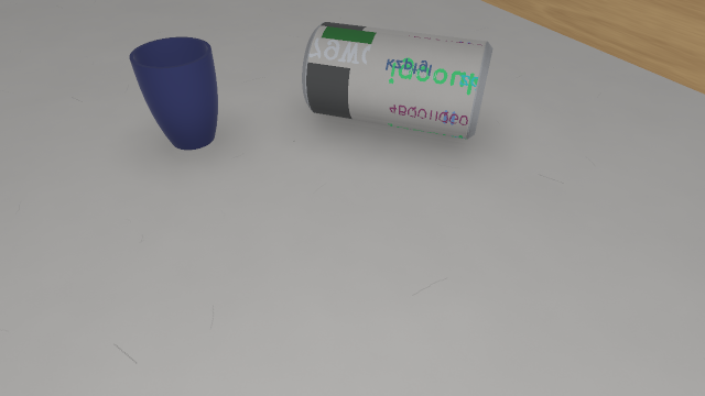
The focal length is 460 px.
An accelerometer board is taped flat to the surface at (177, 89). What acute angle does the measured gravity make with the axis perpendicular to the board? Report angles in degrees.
88°
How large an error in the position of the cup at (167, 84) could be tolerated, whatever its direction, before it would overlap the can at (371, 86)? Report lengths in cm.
5.7cm
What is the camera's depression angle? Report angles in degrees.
40°
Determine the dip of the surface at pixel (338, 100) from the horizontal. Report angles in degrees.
80°
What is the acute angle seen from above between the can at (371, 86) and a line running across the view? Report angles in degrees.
18°
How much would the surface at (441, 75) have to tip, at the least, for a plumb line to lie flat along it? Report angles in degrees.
38°
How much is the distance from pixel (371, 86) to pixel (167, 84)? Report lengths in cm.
12.6cm
